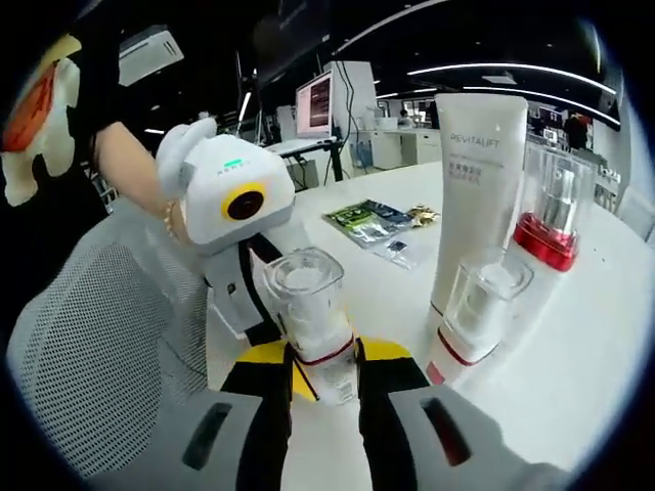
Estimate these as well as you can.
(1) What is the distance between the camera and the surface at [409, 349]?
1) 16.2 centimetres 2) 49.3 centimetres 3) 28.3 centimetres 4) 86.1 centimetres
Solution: 1)
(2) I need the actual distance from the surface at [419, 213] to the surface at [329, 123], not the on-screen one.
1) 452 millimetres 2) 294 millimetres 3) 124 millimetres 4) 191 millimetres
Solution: 1)
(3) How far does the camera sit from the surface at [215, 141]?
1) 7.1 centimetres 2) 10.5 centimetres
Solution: 2)
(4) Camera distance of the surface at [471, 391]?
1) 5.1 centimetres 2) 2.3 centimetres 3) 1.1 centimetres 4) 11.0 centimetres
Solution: 4)
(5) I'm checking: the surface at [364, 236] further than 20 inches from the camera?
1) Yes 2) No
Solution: 2)
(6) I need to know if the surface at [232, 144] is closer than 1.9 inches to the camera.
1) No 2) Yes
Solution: 1)
